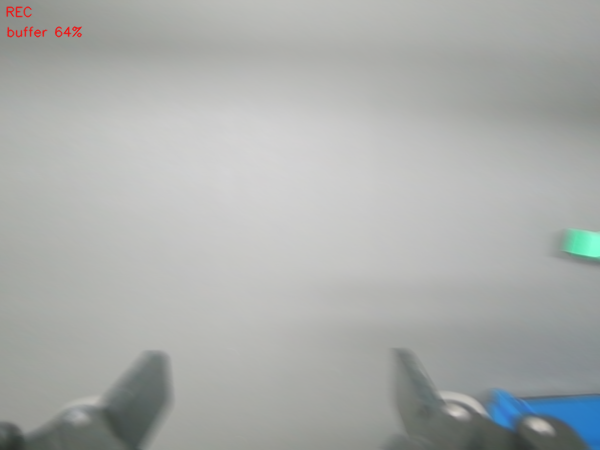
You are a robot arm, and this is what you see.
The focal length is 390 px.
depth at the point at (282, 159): 57.1 cm
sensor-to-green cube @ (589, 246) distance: 54.9 cm
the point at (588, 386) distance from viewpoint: 57.9 cm
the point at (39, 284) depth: 58.5 cm
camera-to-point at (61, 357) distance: 59.1 cm
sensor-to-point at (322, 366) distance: 58.5 cm
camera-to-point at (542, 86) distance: 55.7 cm
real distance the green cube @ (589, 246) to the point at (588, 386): 22.4 cm
